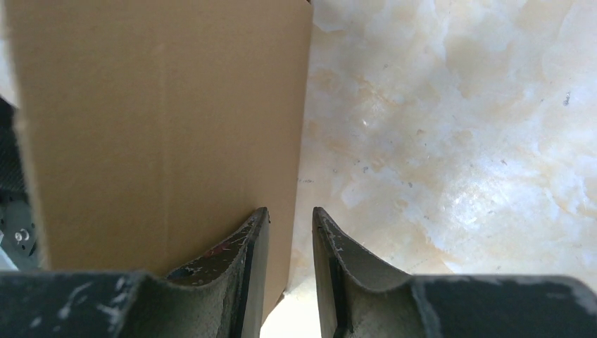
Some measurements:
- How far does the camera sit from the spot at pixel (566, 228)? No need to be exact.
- 6 inches
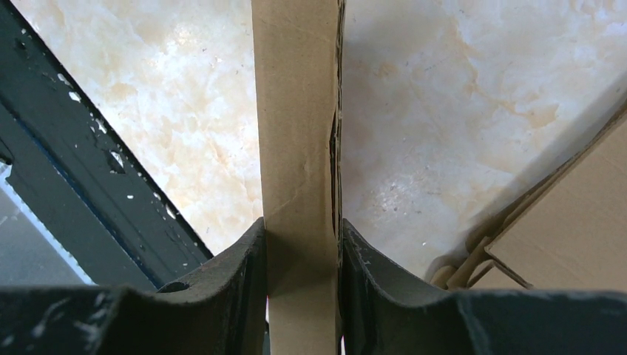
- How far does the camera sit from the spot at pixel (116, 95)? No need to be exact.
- 10 inches
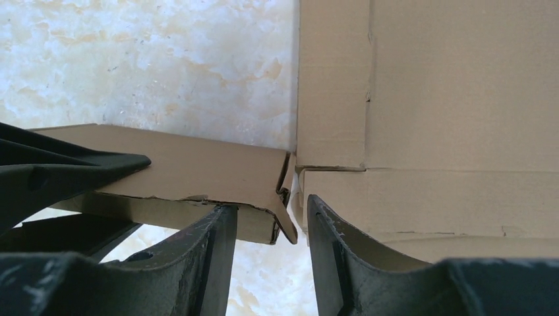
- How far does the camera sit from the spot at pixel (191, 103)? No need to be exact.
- 11 inches
